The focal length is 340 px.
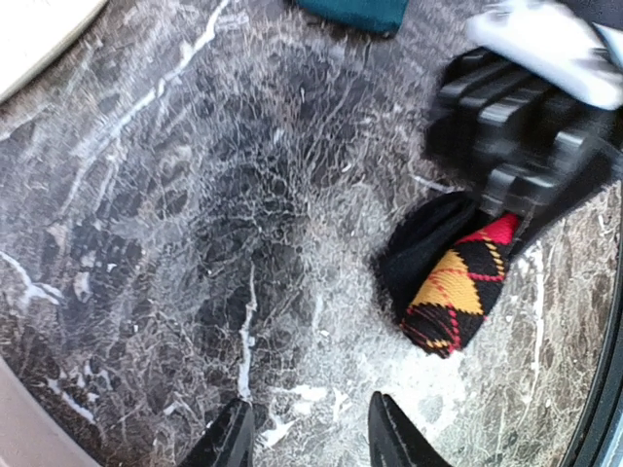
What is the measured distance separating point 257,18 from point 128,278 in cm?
17.9

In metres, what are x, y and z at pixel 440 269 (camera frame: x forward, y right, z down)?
(0.137, 0.060, 0.015)

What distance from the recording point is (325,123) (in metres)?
0.176

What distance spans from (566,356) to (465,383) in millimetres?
81

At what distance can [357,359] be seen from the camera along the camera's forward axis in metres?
0.157

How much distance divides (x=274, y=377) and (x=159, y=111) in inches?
6.28

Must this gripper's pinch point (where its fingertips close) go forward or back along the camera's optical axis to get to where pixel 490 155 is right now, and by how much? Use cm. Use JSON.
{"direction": "back", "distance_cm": 3.6}

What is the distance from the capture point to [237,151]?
171mm

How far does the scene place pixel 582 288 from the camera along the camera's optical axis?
0.548ft

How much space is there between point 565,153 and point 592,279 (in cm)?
20.2

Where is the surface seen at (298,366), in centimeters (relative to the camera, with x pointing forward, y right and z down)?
(15.5, -0.3, 6.4)

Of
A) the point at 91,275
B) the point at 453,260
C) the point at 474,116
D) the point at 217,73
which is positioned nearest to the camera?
the point at 474,116

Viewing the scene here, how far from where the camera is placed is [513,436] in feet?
0.494

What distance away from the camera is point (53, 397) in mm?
144

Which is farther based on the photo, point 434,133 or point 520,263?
point 520,263

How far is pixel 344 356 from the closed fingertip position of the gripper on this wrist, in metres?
0.069

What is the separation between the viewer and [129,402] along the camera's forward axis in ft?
0.483

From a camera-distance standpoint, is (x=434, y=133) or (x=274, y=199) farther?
(x=274, y=199)

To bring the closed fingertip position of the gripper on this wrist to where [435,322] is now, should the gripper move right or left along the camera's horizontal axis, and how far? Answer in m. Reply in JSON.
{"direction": "right", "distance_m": 0.052}

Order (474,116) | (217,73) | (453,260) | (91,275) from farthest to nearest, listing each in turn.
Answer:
(217,73), (91,275), (453,260), (474,116)

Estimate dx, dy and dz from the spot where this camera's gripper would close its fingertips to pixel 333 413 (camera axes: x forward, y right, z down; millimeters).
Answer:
(61, 13, 38)

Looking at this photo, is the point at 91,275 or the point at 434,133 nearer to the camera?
the point at 434,133

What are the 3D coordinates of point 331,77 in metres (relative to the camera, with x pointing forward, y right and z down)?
(0.181, 0.016, -0.093)

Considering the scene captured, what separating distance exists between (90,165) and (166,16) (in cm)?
11.9

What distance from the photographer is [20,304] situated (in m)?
0.152

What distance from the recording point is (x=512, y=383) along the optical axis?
156 millimetres

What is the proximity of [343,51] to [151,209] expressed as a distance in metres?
0.147
